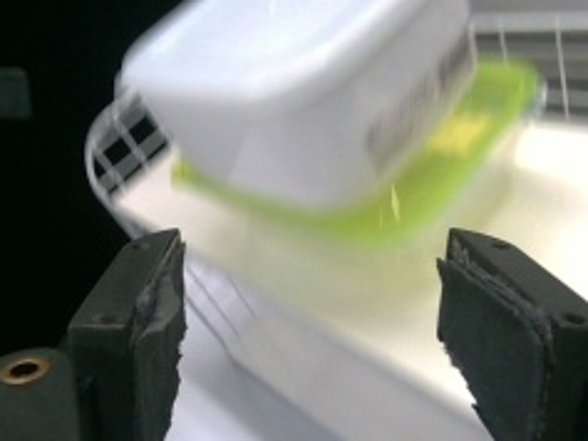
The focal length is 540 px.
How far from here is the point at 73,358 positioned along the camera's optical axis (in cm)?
6.9

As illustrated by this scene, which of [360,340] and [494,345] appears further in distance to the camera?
[360,340]

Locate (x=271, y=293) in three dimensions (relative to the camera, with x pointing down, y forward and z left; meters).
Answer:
(0.035, 0.257, 0.011)

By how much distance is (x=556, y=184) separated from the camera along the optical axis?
0.24m

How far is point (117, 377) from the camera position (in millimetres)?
70

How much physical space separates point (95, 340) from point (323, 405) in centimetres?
37.5

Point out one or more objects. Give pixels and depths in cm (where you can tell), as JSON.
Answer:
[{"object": "white container", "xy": [306, 80], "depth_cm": 18.5}, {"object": "wire basket", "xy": [125, 149]}, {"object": "green lid", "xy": [435, 187], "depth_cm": 21.2}]

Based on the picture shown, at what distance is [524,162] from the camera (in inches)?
10.32

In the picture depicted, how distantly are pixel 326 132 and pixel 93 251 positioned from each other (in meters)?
0.92

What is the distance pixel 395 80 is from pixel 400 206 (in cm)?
4.8

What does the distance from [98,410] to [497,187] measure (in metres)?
0.23

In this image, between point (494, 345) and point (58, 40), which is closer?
point (494, 345)

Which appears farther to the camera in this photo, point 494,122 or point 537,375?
point 494,122

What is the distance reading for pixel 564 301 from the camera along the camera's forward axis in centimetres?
7.7

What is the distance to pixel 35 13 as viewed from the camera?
944mm

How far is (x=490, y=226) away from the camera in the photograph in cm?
24.6

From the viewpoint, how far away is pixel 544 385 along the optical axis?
0.07 meters

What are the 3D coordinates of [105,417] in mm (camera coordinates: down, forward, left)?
(27, 71, 26)
